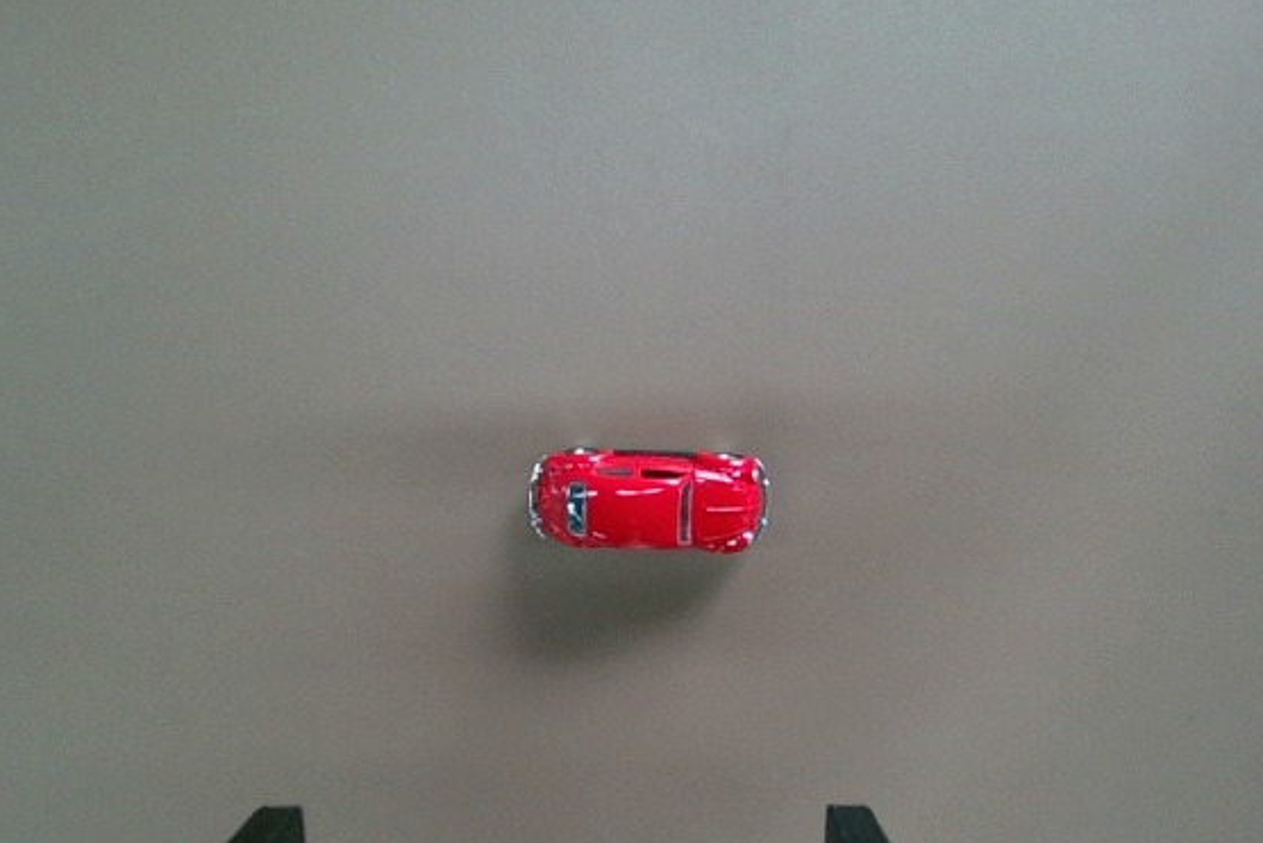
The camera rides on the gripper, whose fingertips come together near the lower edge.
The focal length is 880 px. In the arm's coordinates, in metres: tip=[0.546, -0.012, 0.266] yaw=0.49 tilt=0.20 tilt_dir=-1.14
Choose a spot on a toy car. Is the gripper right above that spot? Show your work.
Toy car: pixel (612, 498)
Going straight down, the gripper lands at: (604, 481)
Error right in the picture ≈ 0.003 m
Error up in the picture ≈ -0.007 m
Picture right, in the arm's axes = (cos(yaw), sin(yaw)) = (cos(0.49), sin(0.49)) = (0.882, 0.471)
Picture up, in the arm's axes = (-sin(yaw), cos(yaw)) = (-0.471, 0.882)
Move = error right · picture right + error up · picture up = 0.003 · (0.882, 0.471) + (-0.007) · (-0.471, 0.882) = (0.006, -0.005) m
Target = tip + move = (0.546, -0.012) + (0.006, -0.005) = (0.552, -0.017) m
Distance to move = √(0.006² + (-0.005)²) = 0.008 m
Lined up (within 0.02 m)? 0.008 < 0.02, so yes
